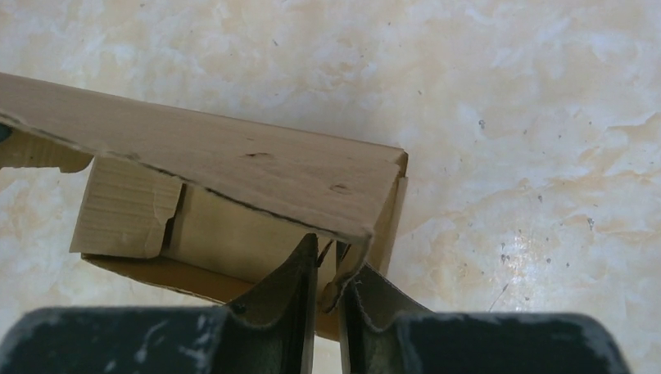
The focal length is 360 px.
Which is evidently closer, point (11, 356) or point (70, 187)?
point (11, 356)

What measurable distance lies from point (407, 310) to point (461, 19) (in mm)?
220

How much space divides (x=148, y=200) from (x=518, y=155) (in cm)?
23.4

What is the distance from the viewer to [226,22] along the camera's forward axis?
0.276m

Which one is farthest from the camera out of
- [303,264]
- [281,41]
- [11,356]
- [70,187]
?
[70,187]

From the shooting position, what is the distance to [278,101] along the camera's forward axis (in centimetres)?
25.8

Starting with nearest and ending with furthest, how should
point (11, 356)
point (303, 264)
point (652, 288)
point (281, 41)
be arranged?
point (11, 356) → point (303, 264) → point (652, 288) → point (281, 41)

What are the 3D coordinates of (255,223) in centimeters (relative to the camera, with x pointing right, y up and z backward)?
(-5.0, -2.5, -23.7)

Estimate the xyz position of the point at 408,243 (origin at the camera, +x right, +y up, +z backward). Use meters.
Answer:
(0.050, -0.036, -0.225)

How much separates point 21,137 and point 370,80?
19.3 centimetres

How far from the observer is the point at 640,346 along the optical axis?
18.8 centimetres

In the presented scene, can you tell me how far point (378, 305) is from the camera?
0.076 meters

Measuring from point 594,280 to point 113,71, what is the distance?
1.242 feet

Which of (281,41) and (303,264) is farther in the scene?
(281,41)

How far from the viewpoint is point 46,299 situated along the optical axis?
0.290 meters

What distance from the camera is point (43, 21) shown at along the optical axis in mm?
324

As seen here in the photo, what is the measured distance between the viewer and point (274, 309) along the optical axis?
0.241 ft

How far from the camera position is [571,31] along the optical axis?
0.703 feet

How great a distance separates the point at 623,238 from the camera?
0.195 m

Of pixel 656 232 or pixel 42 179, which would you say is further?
pixel 42 179

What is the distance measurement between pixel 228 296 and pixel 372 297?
158 mm

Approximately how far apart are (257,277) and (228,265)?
0.075ft

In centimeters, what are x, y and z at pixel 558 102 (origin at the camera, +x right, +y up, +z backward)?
(13.9, 5.1, -21.2)
